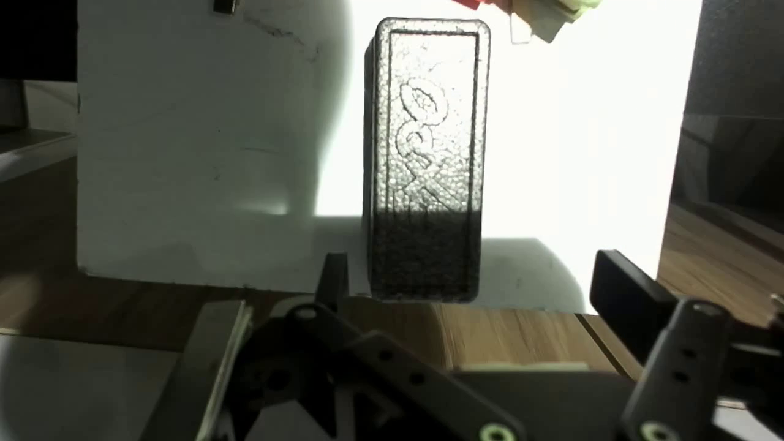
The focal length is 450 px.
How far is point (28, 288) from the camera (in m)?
0.491
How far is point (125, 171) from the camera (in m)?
0.224
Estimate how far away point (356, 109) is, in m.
0.217
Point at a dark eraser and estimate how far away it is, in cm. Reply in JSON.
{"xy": [431, 52], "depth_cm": 18.3}
